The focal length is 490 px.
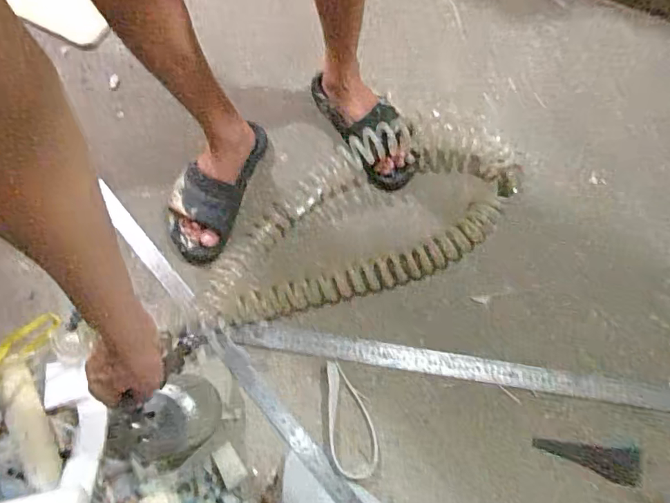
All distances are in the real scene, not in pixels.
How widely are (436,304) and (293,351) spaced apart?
25.3cm

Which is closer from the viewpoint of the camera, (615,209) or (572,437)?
(572,437)

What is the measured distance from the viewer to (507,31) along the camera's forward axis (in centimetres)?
105.6

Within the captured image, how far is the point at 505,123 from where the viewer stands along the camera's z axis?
968 mm

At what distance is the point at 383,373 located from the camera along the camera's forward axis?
2.559 feet

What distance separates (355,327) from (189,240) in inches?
12.31

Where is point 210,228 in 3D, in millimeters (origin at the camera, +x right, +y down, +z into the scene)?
(-211, -39, 822)

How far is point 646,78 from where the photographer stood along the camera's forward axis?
106.3 centimetres

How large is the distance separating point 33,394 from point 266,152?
545mm

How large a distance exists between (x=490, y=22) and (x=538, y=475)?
875 millimetres

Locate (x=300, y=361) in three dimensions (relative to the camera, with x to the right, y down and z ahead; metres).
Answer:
(-0.056, 0.176, 0.778)

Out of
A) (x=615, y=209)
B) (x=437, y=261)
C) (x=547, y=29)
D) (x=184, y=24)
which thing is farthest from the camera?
(x=547, y=29)

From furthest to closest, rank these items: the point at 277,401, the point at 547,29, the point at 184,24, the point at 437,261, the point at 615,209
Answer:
the point at 547,29 > the point at 615,209 > the point at 437,261 > the point at 277,401 > the point at 184,24

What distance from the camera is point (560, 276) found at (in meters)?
0.867

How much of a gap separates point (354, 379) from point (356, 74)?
0.505 meters

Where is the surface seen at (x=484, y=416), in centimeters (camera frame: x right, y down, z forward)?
(23.5, 26.0, 77.6)

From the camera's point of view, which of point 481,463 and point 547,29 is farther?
point 547,29

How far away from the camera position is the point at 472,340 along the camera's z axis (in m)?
0.803

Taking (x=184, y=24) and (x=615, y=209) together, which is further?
(x=615, y=209)

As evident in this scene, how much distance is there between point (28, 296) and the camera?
78.9 centimetres

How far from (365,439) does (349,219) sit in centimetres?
36.9

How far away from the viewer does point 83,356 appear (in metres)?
0.724

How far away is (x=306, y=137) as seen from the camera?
92.3 cm
